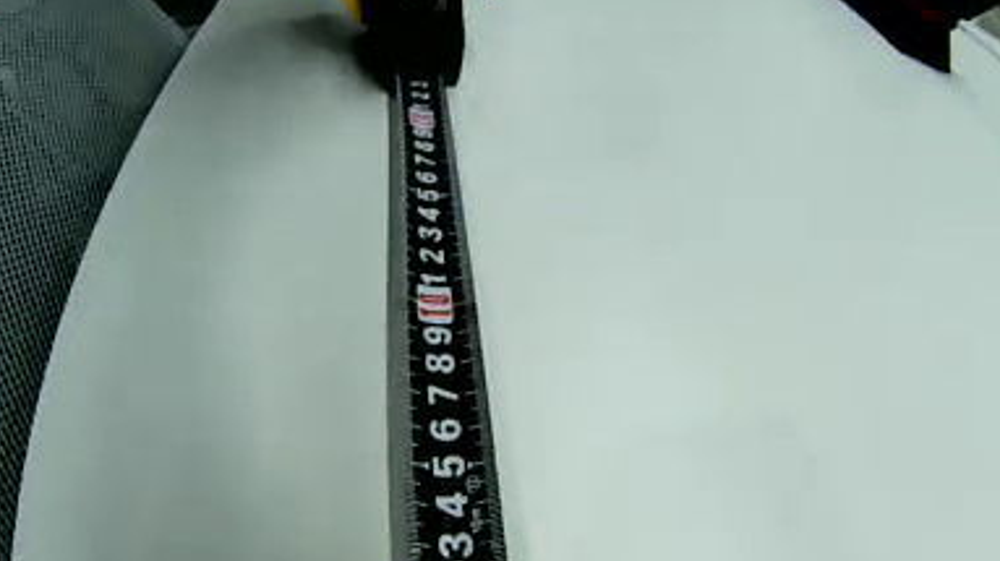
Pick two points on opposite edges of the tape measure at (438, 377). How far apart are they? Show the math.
Real span ~ 2.7 cm
Edge pixels: (390, 383), (484, 372)
Span in pixels = sqrt((484 - 390)**2 + (383 - 372)**2) = 95 px
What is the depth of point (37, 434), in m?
0.153
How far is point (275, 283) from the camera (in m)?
0.179
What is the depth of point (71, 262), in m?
0.216
